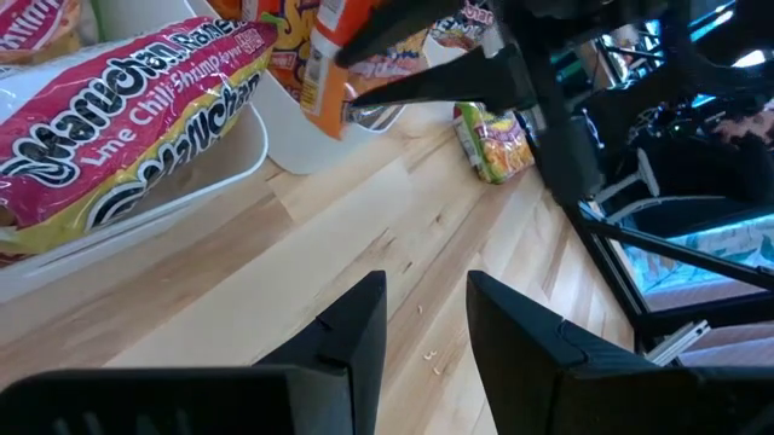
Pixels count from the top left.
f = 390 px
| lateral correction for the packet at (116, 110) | Left |
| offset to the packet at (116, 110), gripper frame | 8.8 cm to the left, then 4.8 cm up, then 1.7 cm forward |
